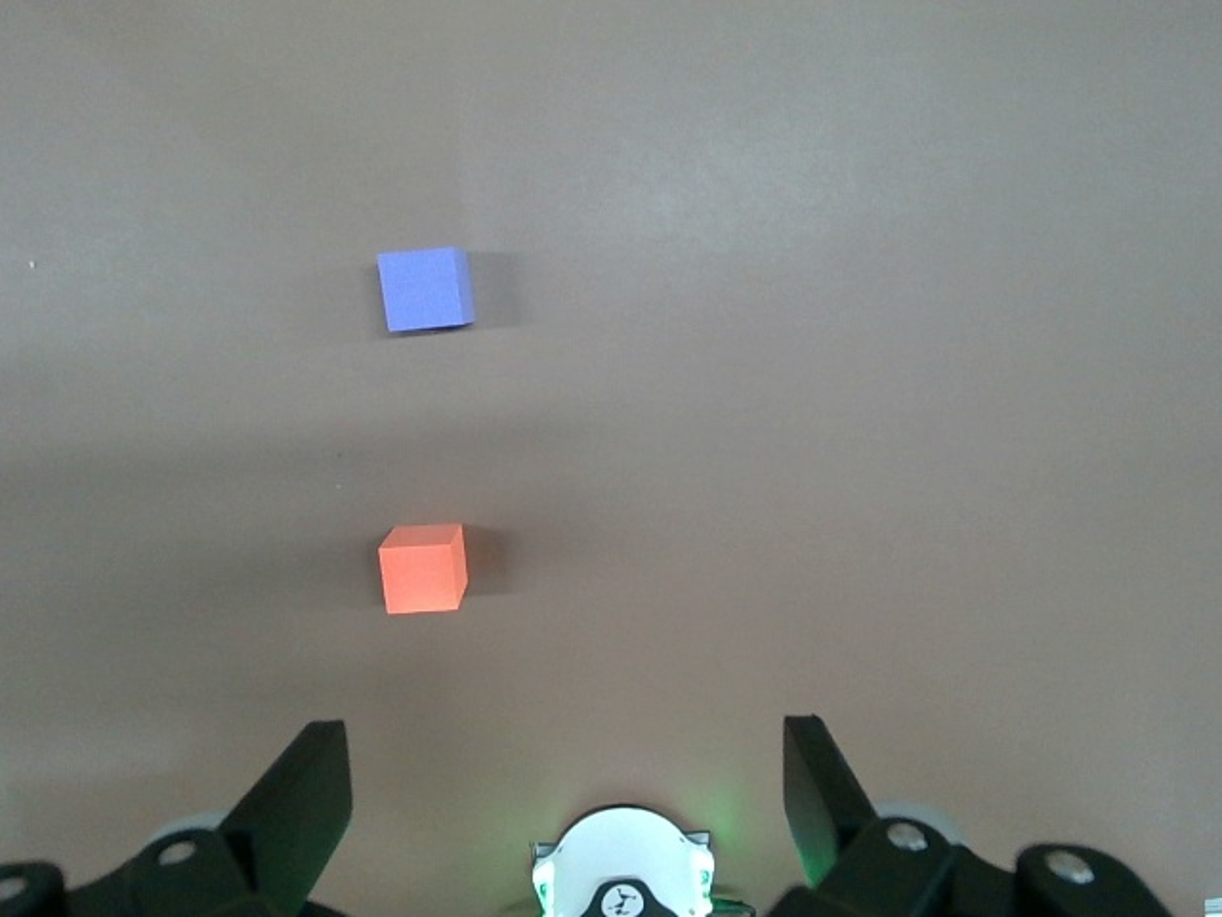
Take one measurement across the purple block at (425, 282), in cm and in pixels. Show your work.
True span ≈ 6.3 cm
Endpoints: (421, 248), (431, 332)
Span in the image = sqrt((431 - 421)^2 + (332 - 248)^2) = 85 px
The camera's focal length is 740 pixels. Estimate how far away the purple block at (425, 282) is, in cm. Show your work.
Distance from the camera = focal length * true span / span in the image = 740 * 6.3 / 85 = 54.8 cm
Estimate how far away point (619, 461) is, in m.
0.669
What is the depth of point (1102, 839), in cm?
77.6
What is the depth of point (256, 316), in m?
0.633
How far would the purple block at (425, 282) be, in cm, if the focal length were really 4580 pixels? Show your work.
Distance from the camera = focal length * true span / span in the image = 4580 * 6.3 / 85 = 339.5 cm
